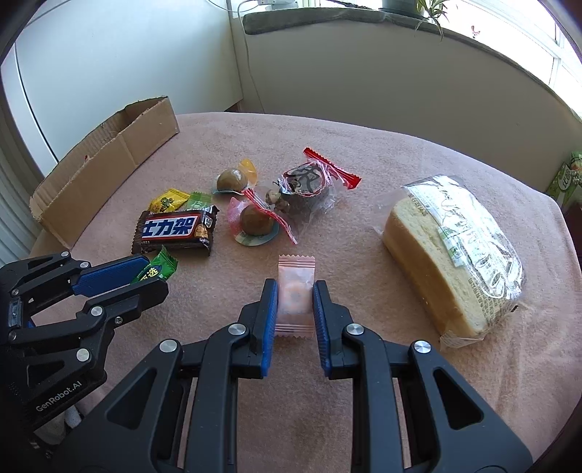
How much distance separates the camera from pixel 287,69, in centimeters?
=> 54.2 cm
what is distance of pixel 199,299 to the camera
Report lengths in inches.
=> 5.3 in
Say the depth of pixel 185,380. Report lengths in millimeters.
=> 60 mm
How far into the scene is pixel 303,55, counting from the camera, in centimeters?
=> 49.3 cm
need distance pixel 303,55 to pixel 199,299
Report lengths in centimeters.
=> 65.4 cm
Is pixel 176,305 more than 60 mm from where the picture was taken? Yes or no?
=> yes
